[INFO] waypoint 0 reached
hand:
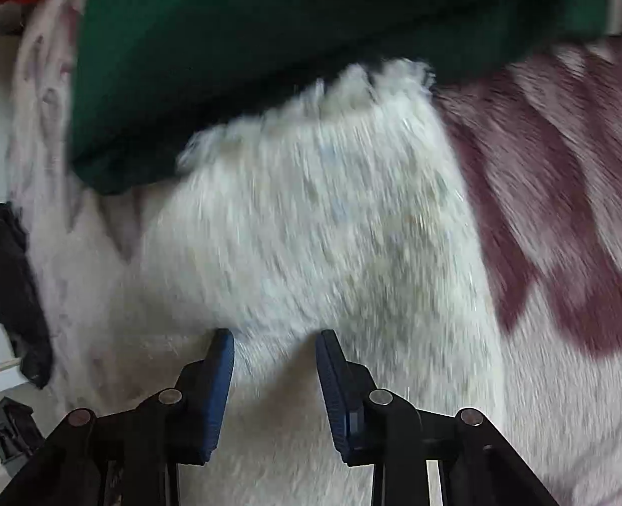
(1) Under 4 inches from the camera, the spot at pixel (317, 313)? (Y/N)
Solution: N
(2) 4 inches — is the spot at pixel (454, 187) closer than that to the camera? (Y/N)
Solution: N
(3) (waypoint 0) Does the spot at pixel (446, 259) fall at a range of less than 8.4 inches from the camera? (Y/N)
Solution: Y
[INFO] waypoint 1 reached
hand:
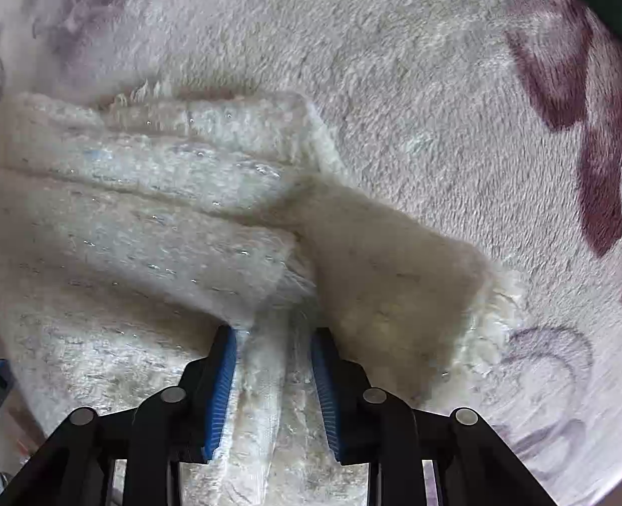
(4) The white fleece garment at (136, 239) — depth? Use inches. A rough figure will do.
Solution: 6
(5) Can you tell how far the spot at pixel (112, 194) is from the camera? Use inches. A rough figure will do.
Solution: 6
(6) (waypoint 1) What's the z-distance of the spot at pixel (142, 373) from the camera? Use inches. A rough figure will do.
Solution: 6
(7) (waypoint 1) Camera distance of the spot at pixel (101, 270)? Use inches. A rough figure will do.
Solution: 6
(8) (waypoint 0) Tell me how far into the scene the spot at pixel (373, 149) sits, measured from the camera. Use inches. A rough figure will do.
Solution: 5
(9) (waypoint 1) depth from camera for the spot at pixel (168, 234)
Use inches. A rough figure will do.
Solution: 6
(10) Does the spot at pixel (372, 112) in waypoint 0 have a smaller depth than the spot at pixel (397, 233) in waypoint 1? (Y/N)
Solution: Y
